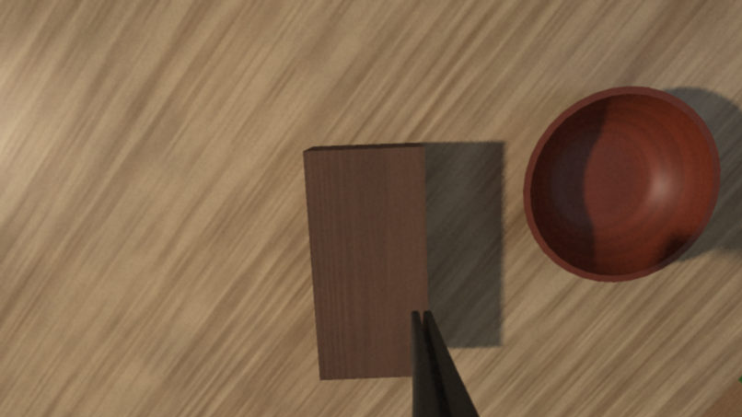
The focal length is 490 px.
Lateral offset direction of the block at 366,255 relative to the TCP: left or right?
left

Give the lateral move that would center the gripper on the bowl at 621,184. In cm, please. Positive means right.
10.0

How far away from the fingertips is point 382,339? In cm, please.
8.3

